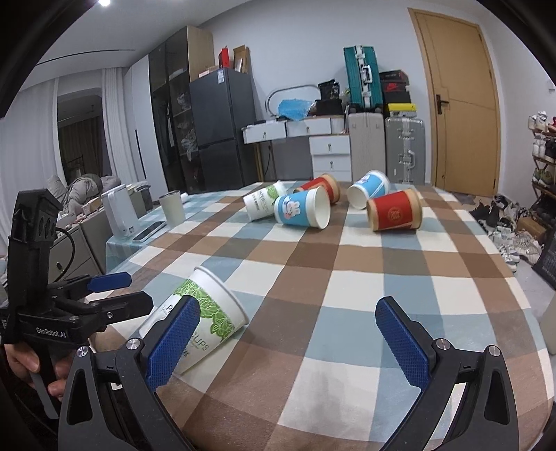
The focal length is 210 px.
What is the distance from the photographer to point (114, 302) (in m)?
0.109

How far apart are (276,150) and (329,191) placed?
2.046 metres

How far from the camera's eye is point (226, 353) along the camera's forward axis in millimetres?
172

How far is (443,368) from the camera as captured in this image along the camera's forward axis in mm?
48

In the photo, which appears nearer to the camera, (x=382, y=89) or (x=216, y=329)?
(x=216, y=329)

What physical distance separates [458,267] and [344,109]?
1803 mm

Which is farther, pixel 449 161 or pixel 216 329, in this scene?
pixel 449 161

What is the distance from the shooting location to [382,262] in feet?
0.863

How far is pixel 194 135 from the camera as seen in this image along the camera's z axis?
212.5cm

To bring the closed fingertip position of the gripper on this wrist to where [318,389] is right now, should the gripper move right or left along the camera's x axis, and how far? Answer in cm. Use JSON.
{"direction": "right", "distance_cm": 2.2}

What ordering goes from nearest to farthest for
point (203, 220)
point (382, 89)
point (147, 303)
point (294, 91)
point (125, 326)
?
1. point (147, 303)
2. point (125, 326)
3. point (203, 220)
4. point (382, 89)
5. point (294, 91)

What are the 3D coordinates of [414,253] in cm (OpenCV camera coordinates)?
(18.3, 1.9, 27.0)

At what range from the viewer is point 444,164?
1.727 metres

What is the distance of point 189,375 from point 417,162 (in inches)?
74.74

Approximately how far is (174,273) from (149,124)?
3034 millimetres

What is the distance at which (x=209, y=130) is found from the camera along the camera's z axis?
191.1 centimetres

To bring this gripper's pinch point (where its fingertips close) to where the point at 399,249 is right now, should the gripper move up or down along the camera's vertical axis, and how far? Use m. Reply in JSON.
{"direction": "up", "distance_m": 0.022}

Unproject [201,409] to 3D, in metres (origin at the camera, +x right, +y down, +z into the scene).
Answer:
(-0.069, 0.135, 0.119)

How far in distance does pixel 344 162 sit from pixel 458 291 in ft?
5.595

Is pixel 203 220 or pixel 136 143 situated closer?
pixel 203 220

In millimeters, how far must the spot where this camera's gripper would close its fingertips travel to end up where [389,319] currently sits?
62

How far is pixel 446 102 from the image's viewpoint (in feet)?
4.552

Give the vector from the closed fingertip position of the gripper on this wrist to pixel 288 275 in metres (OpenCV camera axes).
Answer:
(0.000, 0.008, 0.140)

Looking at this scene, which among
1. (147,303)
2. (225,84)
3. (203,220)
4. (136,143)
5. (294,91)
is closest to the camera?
(147,303)

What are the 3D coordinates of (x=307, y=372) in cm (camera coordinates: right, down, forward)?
(1.6, 10.7, 14.8)

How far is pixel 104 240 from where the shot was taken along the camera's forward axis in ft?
2.705

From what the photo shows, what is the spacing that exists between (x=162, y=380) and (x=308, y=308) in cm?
17.0
